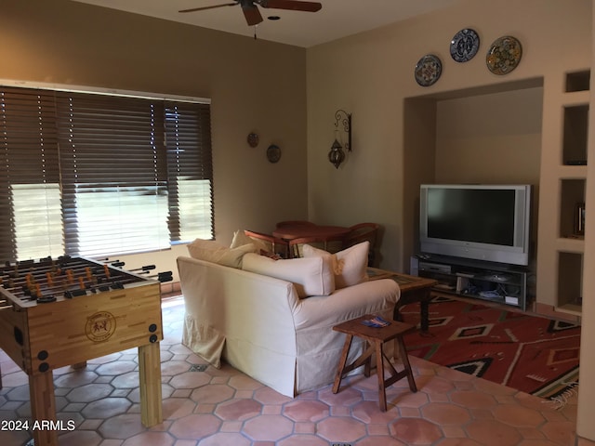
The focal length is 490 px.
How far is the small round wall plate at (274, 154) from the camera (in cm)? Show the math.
Edge pixels: (273, 143), (273, 163)
Physical size ≈ 26.3 cm
Size in pixels = 163 - 143 = 20 px
Depth = focal length · physical size / size in pixels = 490 · 26.3 / 20 = 644.4 cm
